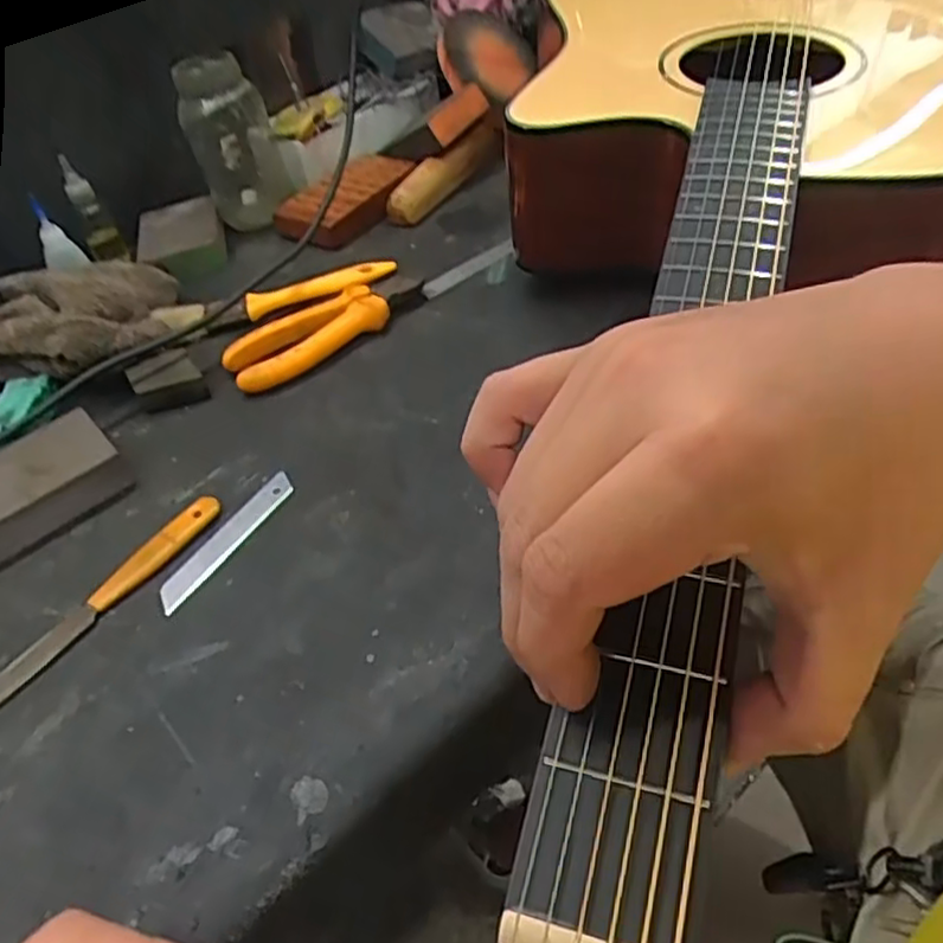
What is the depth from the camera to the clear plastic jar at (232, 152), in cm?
69.3
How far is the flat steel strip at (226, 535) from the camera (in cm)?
44.3
